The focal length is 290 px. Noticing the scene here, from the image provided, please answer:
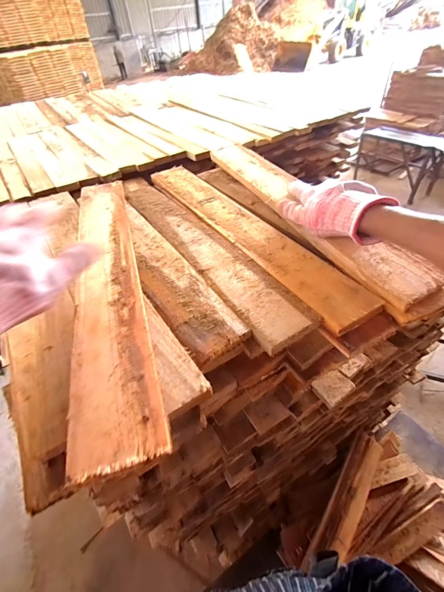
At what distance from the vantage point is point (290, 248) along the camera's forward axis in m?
0.388

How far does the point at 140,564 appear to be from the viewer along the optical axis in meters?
1.576

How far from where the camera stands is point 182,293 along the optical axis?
0.337 metres

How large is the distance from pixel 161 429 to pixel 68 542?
6.701ft

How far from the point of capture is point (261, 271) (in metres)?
0.362

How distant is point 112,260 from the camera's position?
0.363 metres

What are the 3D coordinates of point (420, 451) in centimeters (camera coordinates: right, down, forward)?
(88.3, 69.3, 127.7)

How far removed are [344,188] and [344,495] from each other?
1.048 meters

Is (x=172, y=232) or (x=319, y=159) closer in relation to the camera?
(x=172, y=232)

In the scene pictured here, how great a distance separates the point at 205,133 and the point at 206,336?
64.9cm

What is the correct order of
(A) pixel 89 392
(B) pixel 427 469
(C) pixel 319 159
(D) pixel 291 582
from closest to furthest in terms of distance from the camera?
(A) pixel 89 392
(D) pixel 291 582
(C) pixel 319 159
(B) pixel 427 469

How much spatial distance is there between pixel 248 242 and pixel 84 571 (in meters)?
2.058

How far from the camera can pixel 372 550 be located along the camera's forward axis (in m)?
0.945

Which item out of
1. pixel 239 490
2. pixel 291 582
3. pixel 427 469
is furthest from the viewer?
pixel 427 469

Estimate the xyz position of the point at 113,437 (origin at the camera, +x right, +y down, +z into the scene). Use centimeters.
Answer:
(-7.9, 10.3, 21.0)

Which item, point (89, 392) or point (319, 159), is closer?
point (89, 392)

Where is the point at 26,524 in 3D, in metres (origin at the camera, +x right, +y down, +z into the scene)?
(-1.133, 1.329, 1.663)

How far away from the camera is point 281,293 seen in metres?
0.331

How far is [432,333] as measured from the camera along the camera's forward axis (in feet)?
2.606

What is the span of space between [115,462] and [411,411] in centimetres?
224.7

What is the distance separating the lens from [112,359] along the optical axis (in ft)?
0.843

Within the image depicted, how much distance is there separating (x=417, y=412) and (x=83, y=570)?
87.18 inches

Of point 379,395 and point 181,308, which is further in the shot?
point 379,395
